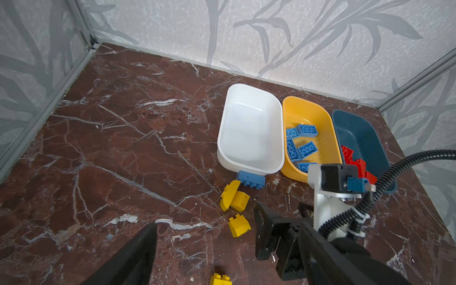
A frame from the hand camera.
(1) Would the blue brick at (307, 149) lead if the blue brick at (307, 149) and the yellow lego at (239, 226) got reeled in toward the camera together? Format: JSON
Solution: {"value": "no"}
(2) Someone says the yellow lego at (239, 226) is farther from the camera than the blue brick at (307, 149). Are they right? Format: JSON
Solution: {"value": "no"}
